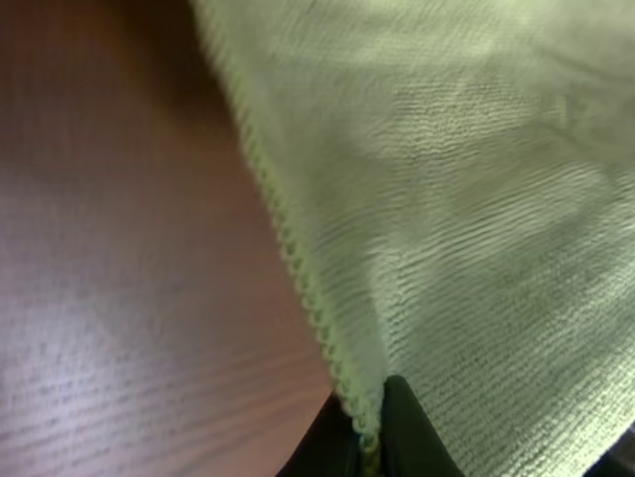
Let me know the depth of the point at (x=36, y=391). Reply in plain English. The point at (x=36, y=391) is at a depth of 0.153 m.
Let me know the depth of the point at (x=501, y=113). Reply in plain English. The point at (x=501, y=113) is at a depth of 0.186 m.
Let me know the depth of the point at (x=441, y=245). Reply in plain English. The point at (x=441, y=245) is at a depth of 0.158 m.
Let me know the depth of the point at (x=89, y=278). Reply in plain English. The point at (x=89, y=278) is at a depth of 0.148 m.
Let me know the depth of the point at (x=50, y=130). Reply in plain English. The point at (x=50, y=130) is at a depth of 0.128 m.
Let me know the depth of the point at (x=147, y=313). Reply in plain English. The point at (x=147, y=313) is at a depth of 0.163 m.
